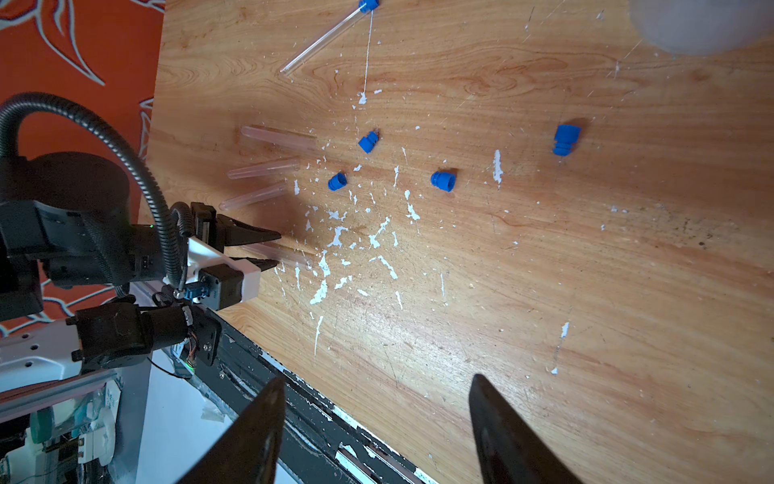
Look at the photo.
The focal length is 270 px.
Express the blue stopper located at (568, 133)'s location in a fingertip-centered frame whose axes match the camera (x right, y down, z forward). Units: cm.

(14.9, -12.6, 11.7)

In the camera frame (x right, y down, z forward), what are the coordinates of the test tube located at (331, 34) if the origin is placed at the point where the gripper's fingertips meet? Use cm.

(-6.1, -29.3, 25.5)

